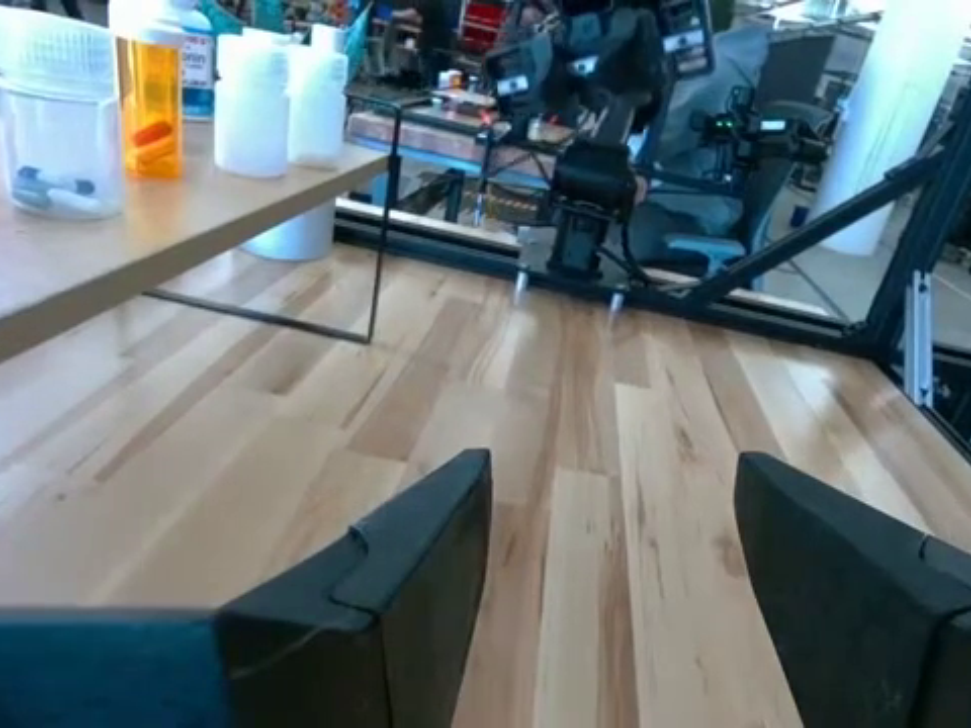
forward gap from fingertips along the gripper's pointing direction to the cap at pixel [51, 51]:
5.1 inches.
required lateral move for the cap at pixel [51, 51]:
Left.
